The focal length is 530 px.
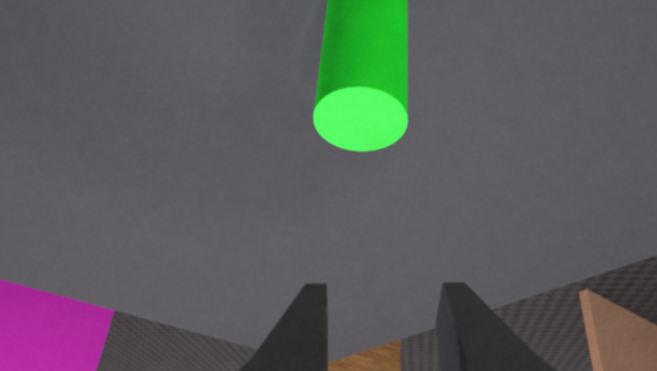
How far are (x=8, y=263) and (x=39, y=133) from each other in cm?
26.5

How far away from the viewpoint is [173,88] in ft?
1.109

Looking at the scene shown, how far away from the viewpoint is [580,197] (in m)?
0.398

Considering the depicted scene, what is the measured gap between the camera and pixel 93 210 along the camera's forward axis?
1.545ft

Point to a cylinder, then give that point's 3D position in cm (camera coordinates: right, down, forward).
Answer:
(364, 54), at (1.4, -5.1, 21.0)

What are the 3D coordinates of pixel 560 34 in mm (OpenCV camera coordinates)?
(122, -79, 280)

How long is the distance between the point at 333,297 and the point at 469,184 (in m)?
0.254

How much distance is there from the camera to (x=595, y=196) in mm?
395

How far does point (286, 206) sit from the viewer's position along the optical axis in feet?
1.445

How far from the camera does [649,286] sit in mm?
1960

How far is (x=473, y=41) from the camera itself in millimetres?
289

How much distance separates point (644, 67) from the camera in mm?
293

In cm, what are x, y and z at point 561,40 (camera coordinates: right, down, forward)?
(12.4, -7.7, 28.4)
